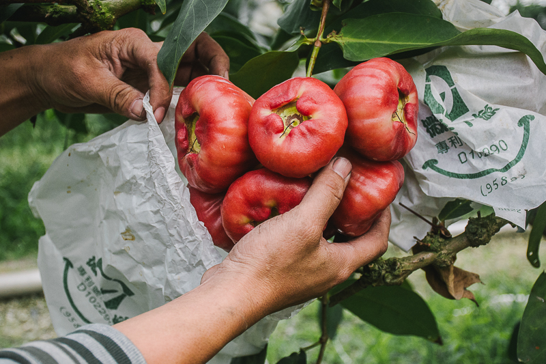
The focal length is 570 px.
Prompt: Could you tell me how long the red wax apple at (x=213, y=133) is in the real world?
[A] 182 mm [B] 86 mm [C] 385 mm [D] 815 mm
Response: B

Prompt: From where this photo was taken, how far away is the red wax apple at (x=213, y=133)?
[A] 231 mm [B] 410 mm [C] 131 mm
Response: B

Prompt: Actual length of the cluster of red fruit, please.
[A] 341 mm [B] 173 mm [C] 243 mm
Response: B

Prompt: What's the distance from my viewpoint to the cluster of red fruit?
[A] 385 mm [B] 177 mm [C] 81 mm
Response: A

